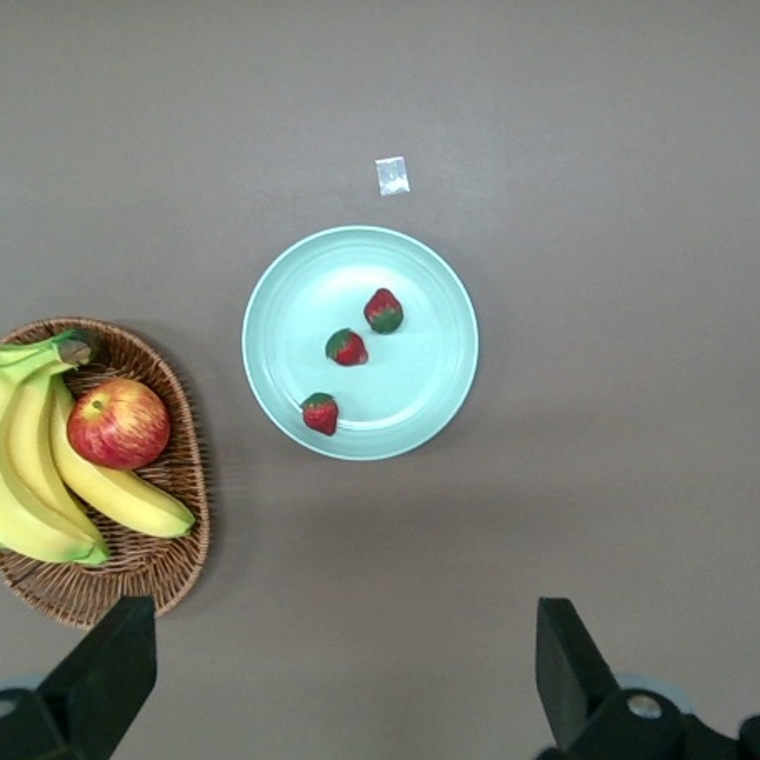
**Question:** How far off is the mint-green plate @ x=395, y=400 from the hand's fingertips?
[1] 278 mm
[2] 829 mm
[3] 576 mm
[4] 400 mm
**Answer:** [4] 400 mm

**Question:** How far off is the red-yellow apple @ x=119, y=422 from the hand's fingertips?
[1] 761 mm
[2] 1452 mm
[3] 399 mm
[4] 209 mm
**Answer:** [3] 399 mm

